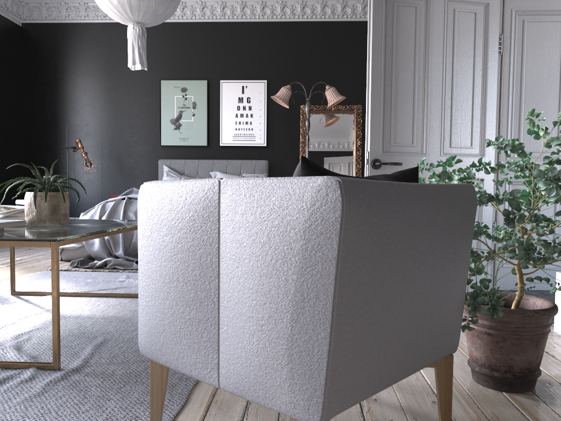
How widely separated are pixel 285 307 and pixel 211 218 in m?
0.33

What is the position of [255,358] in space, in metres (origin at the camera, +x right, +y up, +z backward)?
(-0.06, -0.33, -1.16)

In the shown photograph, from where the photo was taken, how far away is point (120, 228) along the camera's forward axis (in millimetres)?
2748

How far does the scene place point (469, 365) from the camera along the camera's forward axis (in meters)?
2.01

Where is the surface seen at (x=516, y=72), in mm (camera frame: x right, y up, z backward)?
(1853, 1163, -3815)

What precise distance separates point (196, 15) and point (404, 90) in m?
5.30

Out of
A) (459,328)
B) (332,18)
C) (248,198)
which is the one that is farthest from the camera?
(332,18)

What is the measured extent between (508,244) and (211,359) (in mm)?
1056

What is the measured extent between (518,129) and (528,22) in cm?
83

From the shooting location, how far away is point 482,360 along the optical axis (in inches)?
76.1

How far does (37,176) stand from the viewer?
2.72m

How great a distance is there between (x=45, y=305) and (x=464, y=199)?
2.83 m

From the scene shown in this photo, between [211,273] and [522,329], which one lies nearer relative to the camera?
[211,273]

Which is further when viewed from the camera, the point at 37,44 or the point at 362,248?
the point at 37,44

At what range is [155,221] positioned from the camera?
140cm

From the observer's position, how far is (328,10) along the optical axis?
7694mm

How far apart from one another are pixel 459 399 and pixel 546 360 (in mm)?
727

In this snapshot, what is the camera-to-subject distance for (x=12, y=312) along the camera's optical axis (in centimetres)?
303

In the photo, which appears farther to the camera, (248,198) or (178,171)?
(178,171)

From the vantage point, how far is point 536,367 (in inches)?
74.4

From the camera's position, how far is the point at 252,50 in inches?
309

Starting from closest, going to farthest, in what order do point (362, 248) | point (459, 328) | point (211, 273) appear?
point (362, 248)
point (211, 273)
point (459, 328)

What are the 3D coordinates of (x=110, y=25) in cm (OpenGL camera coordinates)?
(-277, 318, -794)
